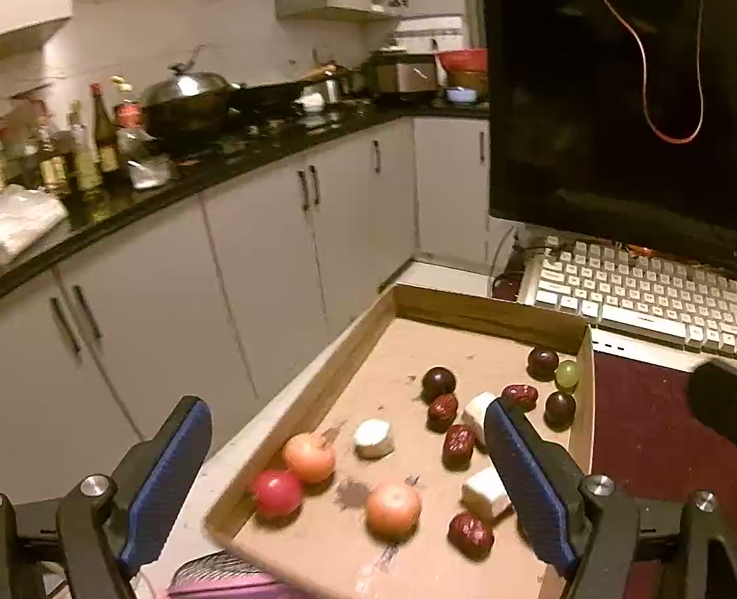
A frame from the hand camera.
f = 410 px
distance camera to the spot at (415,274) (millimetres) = 1908
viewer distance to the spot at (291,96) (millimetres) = 1286
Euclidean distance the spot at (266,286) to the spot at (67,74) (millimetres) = 932
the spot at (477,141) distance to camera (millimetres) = 1572
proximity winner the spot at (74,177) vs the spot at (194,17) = spot at (74,177)
